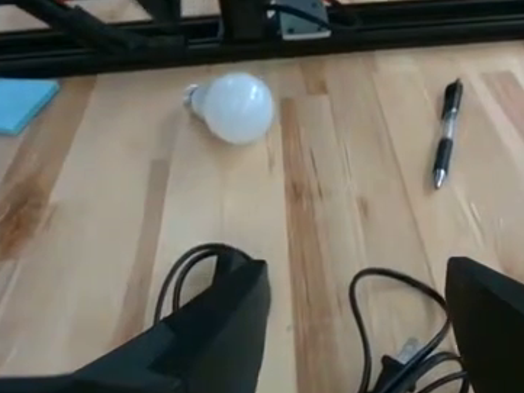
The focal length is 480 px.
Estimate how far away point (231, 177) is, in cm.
37.6
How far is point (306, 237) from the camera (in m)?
0.33
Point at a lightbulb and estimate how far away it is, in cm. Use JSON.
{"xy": [231, 100], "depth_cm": 37.6}
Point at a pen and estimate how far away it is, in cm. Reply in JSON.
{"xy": [453, 90], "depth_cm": 43.4}
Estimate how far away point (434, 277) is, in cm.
30.7
